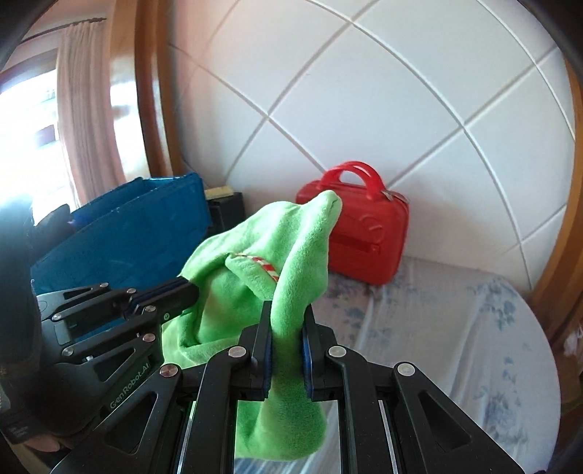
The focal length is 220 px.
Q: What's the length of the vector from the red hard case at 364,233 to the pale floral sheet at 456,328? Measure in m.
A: about 0.324 m
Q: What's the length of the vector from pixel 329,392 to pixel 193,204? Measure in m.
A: about 0.590 m
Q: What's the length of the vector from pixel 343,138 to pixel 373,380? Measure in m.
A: about 0.627 m
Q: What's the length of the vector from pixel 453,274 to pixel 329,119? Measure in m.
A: about 0.586 m
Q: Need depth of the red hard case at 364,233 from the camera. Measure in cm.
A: about 48.4 cm
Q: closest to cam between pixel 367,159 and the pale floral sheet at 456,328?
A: the pale floral sheet at 456,328
